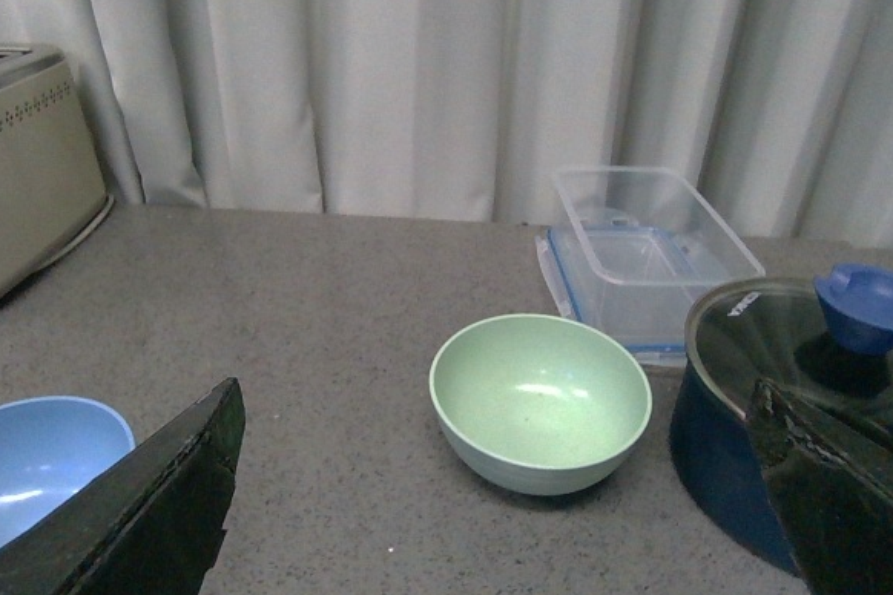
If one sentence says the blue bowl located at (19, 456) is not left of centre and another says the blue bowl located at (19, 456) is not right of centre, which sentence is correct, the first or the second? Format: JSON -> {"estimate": "the second"}
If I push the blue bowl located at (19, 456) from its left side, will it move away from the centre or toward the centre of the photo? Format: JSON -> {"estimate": "toward the centre"}
